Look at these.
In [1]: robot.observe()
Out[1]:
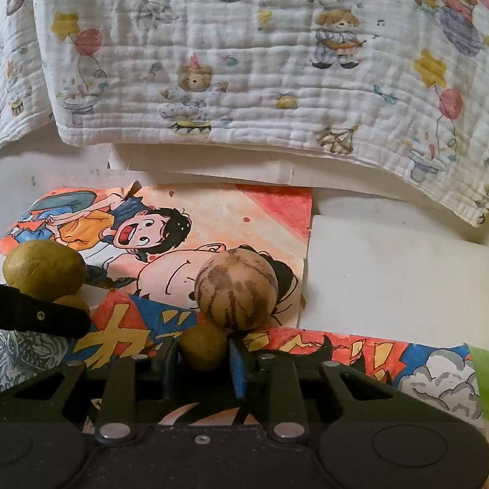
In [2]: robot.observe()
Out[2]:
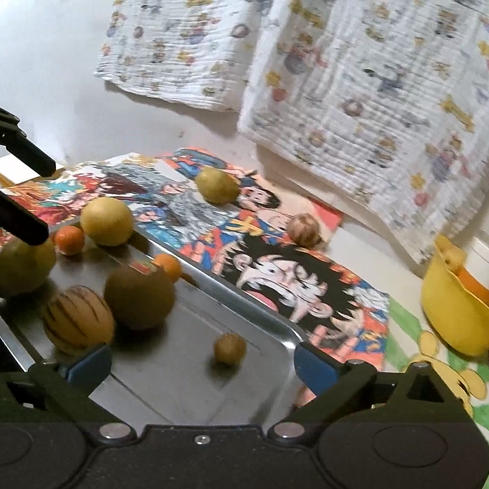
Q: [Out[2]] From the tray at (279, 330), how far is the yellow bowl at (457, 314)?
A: It comes to 27.0 cm.
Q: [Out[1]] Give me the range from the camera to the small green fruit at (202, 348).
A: That's 14.1 cm.
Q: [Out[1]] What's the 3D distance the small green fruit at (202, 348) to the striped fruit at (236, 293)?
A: About 3.8 cm apart.
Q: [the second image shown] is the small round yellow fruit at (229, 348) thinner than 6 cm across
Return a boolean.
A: True
